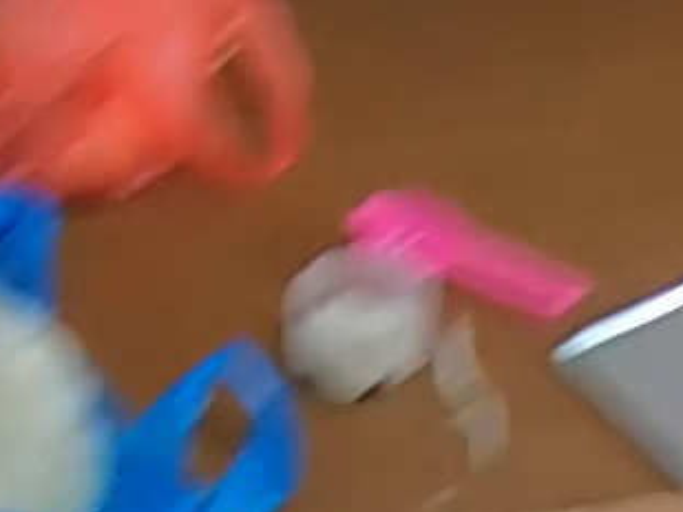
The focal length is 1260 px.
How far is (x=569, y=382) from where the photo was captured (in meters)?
0.571

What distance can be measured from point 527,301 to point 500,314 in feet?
0.058

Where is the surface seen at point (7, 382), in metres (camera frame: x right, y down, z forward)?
(-0.149, 0.057, 0.549)

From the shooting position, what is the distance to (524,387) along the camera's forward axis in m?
0.565

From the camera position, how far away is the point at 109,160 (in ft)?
2.072

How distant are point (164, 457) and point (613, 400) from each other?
206 millimetres

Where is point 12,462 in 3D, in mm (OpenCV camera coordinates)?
(-138, 87, 516)

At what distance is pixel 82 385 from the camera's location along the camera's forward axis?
0.549m

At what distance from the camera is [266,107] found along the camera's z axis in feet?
2.254

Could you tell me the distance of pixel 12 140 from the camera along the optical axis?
57.8 cm

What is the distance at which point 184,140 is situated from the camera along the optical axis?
0.648 meters

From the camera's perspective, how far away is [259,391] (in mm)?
491

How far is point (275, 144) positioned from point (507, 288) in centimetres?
15.7

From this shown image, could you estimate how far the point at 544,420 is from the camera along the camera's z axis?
1.818 ft

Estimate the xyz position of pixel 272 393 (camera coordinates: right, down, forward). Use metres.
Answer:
(-0.027, 0.054, 0.494)
